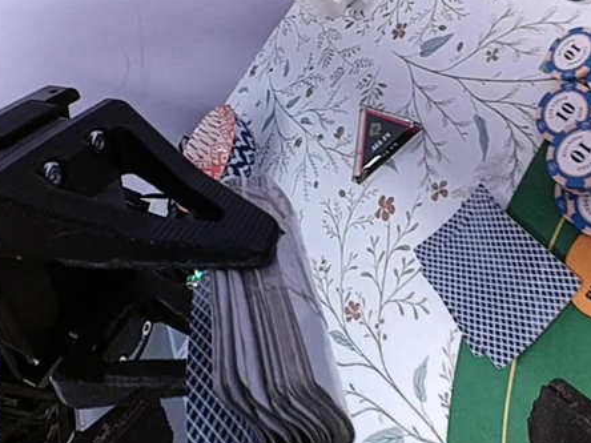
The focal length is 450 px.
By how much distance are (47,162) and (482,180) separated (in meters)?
0.237

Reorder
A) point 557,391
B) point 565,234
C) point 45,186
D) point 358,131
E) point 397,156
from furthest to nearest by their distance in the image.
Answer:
point 358,131, point 397,156, point 565,234, point 45,186, point 557,391

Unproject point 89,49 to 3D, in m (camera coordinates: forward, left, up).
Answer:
(0.554, 0.290, 0.229)

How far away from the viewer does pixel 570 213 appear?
7.92 inches

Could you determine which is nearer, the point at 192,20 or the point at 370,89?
the point at 370,89

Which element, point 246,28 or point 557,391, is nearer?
point 557,391

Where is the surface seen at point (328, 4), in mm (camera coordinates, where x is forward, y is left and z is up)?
(407, -29, 211)

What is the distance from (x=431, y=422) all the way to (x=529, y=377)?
6.7cm

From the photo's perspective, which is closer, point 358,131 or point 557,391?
point 557,391

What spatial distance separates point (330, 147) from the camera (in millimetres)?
389

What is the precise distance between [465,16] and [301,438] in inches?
12.57

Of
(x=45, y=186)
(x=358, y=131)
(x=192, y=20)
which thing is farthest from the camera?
(x=192, y=20)

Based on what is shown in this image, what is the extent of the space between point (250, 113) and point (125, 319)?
0.404m

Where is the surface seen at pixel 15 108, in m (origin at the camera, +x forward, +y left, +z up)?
(0.127, 0.093, 0.034)

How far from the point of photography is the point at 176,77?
2.046ft

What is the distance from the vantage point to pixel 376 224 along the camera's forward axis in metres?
0.322

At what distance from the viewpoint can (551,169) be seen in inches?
8.12

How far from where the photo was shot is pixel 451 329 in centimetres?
25.0

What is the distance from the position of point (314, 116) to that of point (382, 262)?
0.179 meters

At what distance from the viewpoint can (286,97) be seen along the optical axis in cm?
47.7

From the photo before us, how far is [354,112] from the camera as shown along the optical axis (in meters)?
0.378

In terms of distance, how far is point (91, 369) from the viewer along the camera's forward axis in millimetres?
143

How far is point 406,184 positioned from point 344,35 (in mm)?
201
